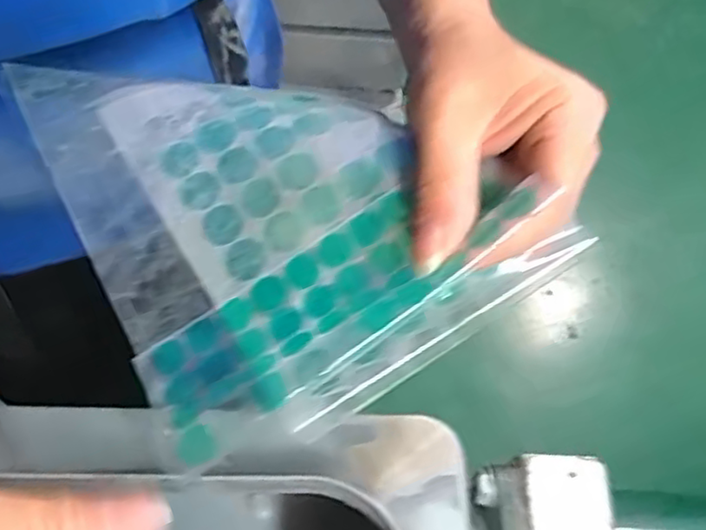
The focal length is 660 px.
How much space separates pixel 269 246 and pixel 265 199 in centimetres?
1.9

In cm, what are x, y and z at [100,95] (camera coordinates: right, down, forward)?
(-10.0, -6.7, 26.4)

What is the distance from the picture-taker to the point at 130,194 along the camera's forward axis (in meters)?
0.241

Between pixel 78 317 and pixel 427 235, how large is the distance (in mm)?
371

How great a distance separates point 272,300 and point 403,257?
0.150ft

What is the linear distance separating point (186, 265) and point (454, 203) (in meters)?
0.094

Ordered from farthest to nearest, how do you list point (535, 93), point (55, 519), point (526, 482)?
point (526, 482) → point (535, 93) → point (55, 519)

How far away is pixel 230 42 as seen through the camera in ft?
1.353

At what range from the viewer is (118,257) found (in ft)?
0.771

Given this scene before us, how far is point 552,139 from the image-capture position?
200 millimetres

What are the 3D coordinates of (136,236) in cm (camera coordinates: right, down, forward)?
(-7.7, -1.0, 23.7)

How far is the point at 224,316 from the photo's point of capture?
22.1 cm

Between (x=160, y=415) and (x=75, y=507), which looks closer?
(x=75, y=507)

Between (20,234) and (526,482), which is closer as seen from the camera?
(526,482)

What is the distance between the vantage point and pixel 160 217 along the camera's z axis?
23.6 centimetres

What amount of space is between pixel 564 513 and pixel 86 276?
0.368 meters

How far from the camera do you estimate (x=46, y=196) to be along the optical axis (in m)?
0.397

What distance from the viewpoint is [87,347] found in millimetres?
486

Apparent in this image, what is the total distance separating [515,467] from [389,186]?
209 mm

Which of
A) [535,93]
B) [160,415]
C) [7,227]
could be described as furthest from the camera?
[7,227]

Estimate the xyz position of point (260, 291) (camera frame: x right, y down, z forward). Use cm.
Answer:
(-3.1, 0.9, 22.2)

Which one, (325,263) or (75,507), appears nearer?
(75,507)

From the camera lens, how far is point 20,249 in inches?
16.28
